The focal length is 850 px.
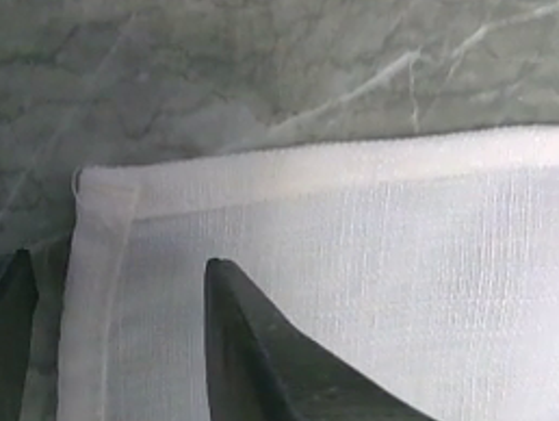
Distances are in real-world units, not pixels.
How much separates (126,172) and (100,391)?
1.75 inches

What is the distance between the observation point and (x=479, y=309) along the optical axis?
18.7 centimetres

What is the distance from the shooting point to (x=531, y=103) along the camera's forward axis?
174 millimetres

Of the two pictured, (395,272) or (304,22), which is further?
(395,272)

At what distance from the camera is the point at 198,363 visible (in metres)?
0.17

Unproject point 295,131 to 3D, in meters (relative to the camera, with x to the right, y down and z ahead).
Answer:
(0.003, -0.015, 0.159)

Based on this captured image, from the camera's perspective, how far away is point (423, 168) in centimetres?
17.0

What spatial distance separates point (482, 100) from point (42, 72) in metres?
0.09

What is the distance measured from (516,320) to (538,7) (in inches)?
2.60

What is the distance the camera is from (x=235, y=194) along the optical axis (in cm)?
15.7

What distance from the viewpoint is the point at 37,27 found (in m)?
0.14

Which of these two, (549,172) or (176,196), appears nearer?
(176,196)

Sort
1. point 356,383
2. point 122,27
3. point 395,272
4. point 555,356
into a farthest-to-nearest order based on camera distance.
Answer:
point 555,356 > point 395,272 > point 122,27 > point 356,383

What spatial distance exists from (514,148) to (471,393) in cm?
5.5

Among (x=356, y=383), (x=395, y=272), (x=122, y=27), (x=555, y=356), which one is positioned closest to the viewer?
(x=356, y=383)

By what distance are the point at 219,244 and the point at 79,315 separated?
2.9 cm

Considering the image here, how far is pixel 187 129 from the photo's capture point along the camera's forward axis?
0.494 ft

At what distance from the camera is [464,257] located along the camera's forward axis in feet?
0.59

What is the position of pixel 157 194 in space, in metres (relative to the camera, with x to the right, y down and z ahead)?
(-0.022, -0.003, 0.152)

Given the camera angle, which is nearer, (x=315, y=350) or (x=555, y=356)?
(x=315, y=350)

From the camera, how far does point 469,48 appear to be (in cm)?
16.5

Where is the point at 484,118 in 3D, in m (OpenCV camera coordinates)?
(0.039, -0.018, 0.172)

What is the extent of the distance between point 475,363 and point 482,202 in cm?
3.7
